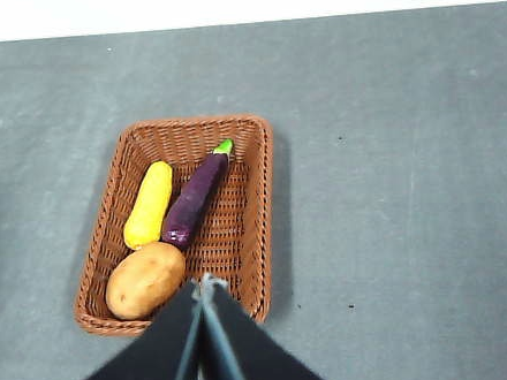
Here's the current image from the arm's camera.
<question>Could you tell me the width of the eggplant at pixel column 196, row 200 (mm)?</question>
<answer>36 mm</answer>
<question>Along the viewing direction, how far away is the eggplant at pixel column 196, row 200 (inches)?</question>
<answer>23.2 in</answer>
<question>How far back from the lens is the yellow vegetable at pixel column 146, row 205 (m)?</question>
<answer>0.588 m</answer>
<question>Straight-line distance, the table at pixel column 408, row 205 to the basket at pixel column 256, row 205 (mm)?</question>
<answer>183 mm</answer>
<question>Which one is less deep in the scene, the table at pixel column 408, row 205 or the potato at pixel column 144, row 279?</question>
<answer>the potato</answer>
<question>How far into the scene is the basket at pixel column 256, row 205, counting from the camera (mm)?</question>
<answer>570 mm</answer>
